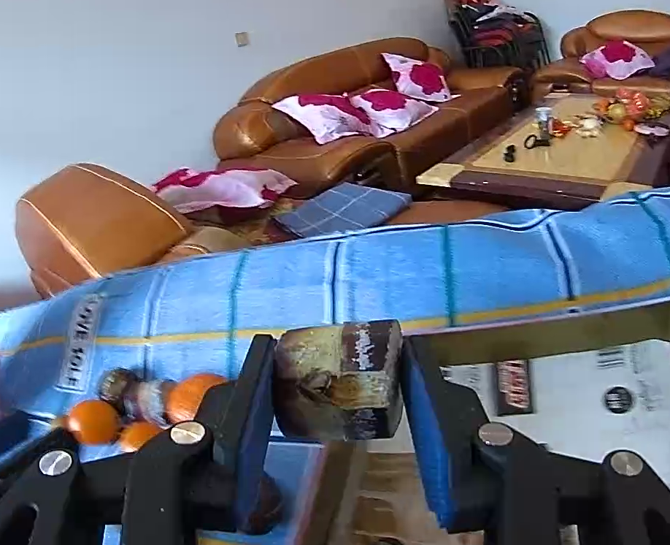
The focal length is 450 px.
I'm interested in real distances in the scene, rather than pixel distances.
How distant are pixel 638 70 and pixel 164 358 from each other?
129.94 inches

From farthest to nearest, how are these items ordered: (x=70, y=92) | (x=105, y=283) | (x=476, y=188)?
(x=70, y=92), (x=476, y=188), (x=105, y=283)

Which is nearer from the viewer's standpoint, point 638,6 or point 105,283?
point 105,283

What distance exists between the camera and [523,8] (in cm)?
330.3

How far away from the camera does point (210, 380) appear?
0.895 feet

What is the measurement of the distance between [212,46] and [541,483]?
8.885ft

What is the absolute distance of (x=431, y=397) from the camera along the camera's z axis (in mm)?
93

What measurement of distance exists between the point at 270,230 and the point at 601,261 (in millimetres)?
1197

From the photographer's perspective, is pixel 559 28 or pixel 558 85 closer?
pixel 558 85

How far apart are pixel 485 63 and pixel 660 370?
3.776 meters

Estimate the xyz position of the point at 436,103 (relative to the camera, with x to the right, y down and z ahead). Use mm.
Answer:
(652, -1066, 2661)

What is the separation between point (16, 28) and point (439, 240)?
2.331m

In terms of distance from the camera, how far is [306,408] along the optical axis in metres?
0.109

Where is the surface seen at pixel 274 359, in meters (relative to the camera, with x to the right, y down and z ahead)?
(-0.016, 0.023, 0.114)

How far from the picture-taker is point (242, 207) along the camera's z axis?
4.485 ft

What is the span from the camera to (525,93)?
2980 mm

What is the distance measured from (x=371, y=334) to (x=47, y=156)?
7.528ft

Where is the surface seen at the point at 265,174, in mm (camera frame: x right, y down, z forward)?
(-250, -349, 1566)

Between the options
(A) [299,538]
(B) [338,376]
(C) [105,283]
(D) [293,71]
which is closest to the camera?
(B) [338,376]

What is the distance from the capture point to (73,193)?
1.065 meters

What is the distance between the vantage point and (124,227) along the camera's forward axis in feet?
3.290

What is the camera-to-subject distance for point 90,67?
6.111ft

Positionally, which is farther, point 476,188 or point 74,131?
point 74,131
